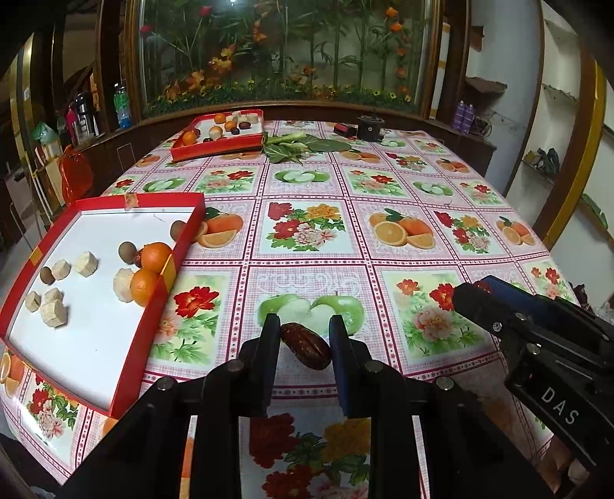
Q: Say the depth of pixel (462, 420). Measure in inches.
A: ~1.9in.
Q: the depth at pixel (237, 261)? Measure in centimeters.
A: ~22.5cm.
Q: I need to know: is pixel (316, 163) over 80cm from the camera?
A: No.
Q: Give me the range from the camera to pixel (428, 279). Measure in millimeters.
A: ~220mm.
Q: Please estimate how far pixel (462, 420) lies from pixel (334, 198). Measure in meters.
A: ~0.298m.
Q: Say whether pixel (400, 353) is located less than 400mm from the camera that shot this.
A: Yes.
